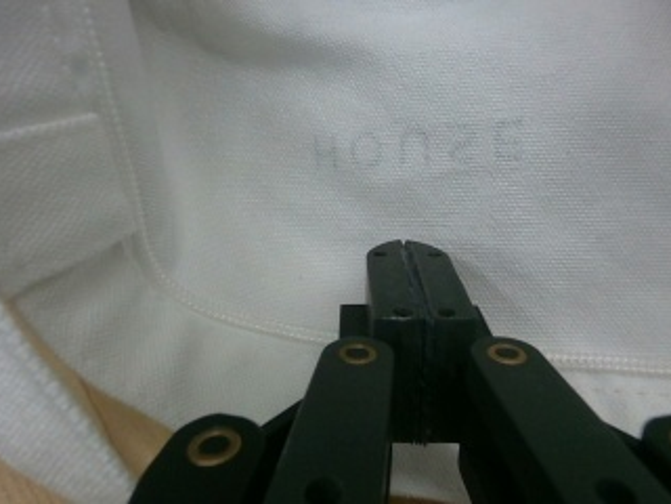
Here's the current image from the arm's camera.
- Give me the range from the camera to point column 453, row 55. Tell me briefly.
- Maybe 0.113 m.
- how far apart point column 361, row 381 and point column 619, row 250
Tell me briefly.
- Best guess: 0.086 m.
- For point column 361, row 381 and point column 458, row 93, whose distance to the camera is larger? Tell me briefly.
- Point column 458, row 93, by depth.
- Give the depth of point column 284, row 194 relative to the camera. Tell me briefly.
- I'd say 0.140 m.
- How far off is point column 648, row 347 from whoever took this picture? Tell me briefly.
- I'd say 0.117 m.
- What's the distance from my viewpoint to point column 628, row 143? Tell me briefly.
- About 0.106 m.
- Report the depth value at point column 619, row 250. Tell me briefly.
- Close to 0.113 m.
